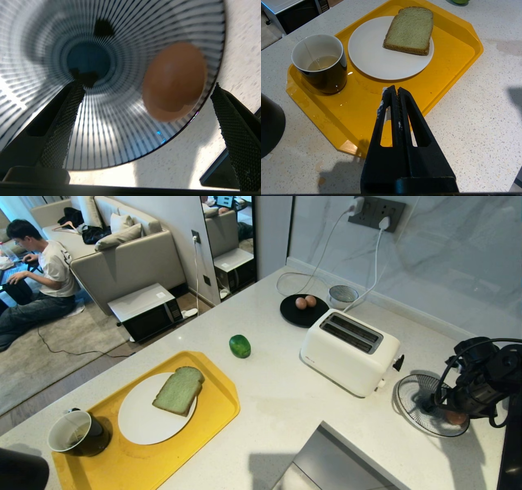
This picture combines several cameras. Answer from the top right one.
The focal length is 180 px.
I'd like the distance from the camera to the spot at x=337, y=90. (Unit: centimeters) Round it.
Answer:
36 cm
How much distance separates the camera from the yellow tray located at x=450, y=51 (centimeters)? Round it.
Answer:
44 cm
Looking at this photo, what's the depth of the spot at x=479, y=51 (centimeters)? Round it.
Answer:
43 cm
Which is farther out, the spot at x=353, y=8 or the spot at x=296, y=80?
Answer:
the spot at x=353, y=8
